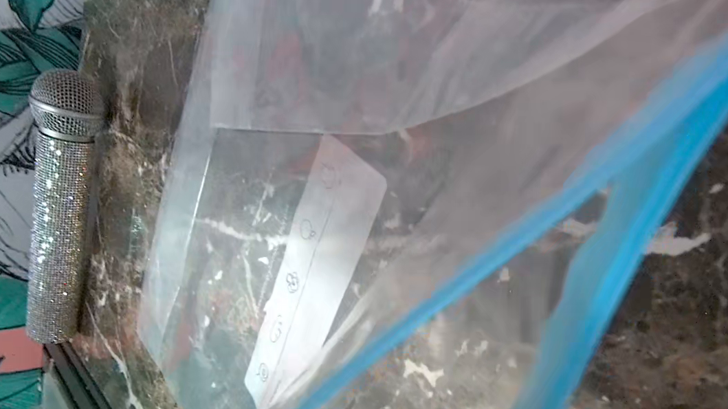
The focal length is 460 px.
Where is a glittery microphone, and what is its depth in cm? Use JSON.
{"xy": [61, 209], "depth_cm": 39.6}
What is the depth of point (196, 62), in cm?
29.1
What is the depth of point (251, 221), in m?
0.253
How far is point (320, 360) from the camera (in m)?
0.216
